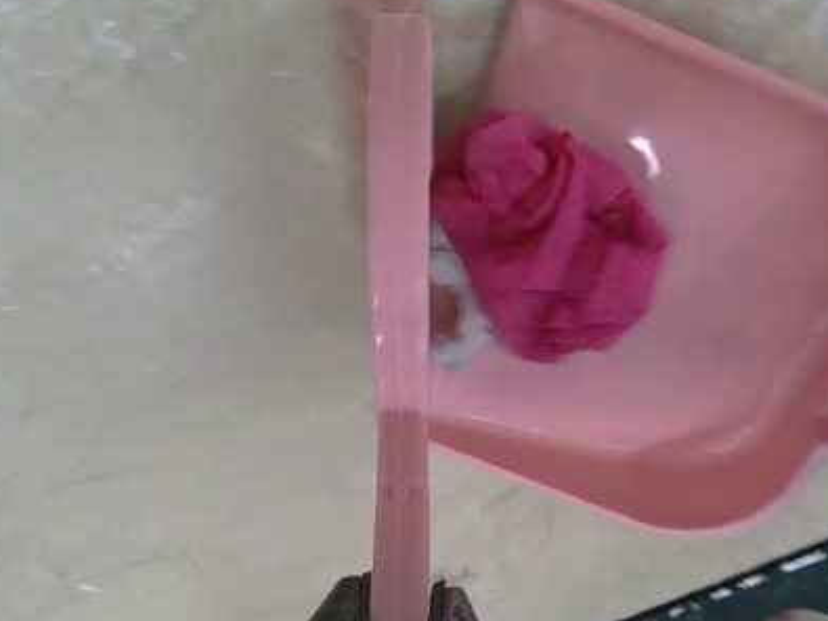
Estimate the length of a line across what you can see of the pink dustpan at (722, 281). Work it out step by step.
Physical size ≈ 13.5 cm
Edge pixels: (674, 529), (764, 70)
Apparent size = √((764 - 674)² + (529 - 70)²) = 468 px
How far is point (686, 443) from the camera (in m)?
0.296
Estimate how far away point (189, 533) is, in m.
0.326
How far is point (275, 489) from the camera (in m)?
0.317
